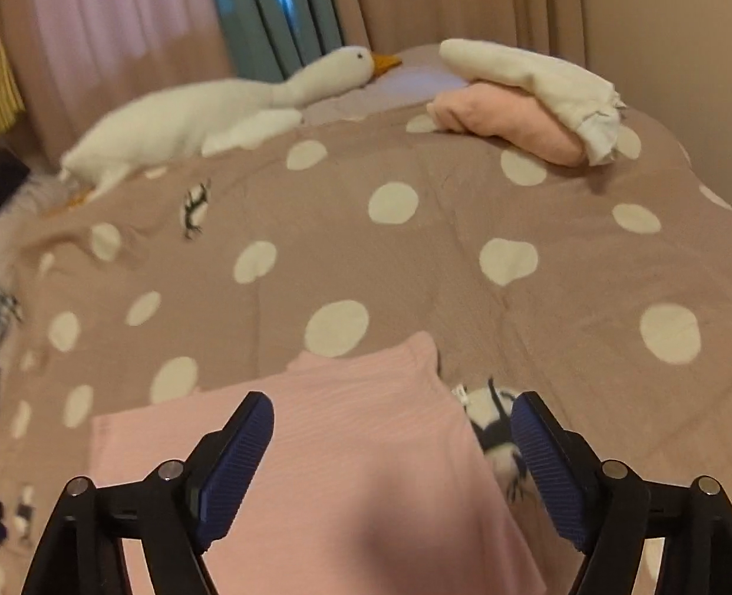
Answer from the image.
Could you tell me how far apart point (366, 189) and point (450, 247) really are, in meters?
0.16
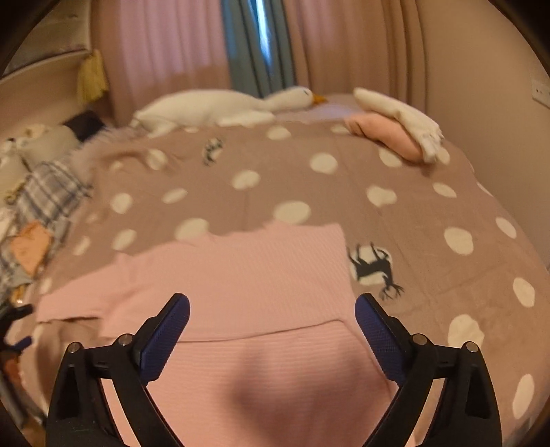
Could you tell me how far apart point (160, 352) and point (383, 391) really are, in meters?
0.22
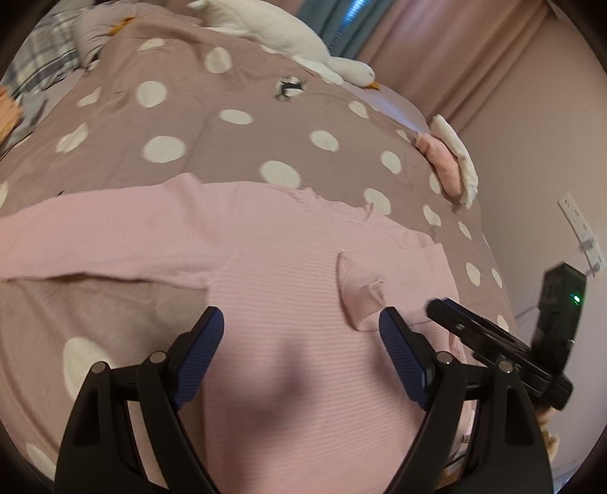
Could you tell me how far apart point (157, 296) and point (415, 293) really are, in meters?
0.35
